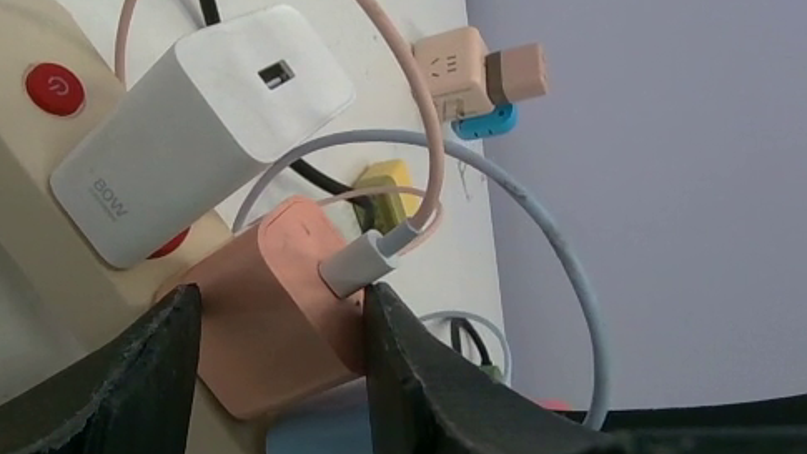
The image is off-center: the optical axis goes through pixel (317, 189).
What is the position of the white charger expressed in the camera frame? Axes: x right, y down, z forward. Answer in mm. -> (-14, -21, 130)
